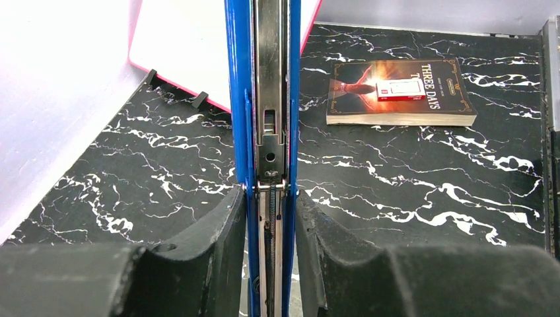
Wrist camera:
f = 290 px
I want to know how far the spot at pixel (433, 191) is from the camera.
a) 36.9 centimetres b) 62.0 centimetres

a)

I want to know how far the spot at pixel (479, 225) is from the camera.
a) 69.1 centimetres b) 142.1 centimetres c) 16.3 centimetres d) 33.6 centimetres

d)

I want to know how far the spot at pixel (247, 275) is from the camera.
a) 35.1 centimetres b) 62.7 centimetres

a)

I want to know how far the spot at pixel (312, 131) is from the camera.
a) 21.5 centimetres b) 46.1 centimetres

b)

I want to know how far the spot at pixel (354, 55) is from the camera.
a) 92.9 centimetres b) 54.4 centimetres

b)

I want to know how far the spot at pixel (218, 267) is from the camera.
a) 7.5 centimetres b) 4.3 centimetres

a)

